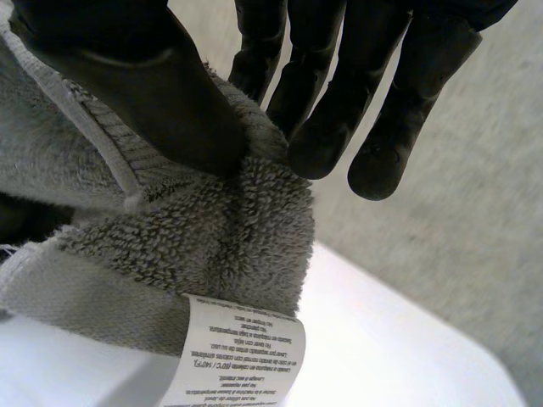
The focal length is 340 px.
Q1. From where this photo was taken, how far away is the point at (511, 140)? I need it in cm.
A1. 55.7

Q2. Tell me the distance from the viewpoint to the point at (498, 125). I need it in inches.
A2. 22.1

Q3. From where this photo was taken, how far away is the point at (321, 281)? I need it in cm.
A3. 56.7

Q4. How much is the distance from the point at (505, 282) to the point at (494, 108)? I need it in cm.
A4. 30.7

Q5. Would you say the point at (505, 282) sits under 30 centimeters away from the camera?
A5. No

